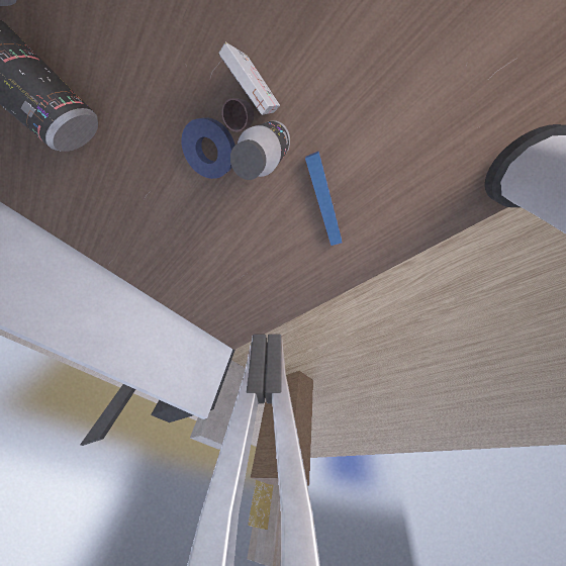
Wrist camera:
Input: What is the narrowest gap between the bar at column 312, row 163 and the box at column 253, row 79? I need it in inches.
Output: 2.6
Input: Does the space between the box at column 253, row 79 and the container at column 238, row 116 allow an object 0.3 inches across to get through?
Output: Yes.
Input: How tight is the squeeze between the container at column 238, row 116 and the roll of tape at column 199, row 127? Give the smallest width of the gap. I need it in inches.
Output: 0.5
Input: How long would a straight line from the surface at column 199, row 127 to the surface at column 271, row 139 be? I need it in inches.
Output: 5.5
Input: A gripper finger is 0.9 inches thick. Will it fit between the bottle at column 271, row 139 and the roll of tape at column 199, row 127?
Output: Yes.
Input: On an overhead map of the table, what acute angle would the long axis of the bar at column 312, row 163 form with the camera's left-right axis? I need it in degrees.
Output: 68
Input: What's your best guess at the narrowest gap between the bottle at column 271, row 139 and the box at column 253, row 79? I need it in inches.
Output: 0.3
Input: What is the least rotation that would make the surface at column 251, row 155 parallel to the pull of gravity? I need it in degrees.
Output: 90
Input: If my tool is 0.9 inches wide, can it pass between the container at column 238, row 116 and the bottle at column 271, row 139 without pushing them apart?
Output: No.
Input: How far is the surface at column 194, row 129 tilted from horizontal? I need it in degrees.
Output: 0
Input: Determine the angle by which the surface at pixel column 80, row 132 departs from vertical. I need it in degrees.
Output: 0
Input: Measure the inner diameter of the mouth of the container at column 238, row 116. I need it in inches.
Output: 1.1
